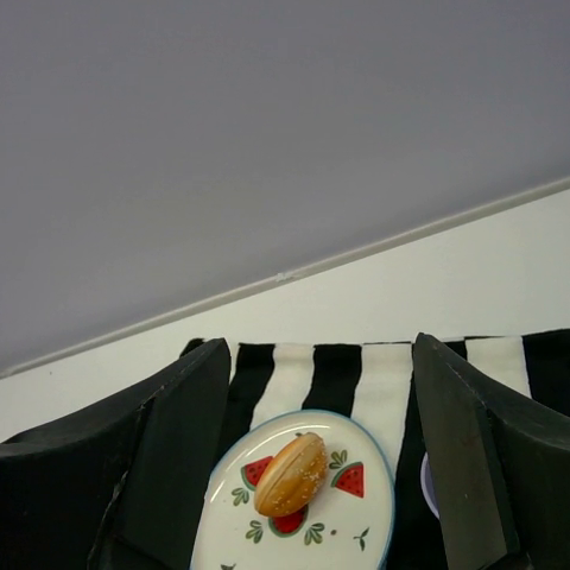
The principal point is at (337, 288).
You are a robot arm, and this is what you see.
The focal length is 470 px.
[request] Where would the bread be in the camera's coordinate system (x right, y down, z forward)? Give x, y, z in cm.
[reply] -4.0, 17.1, 41.3
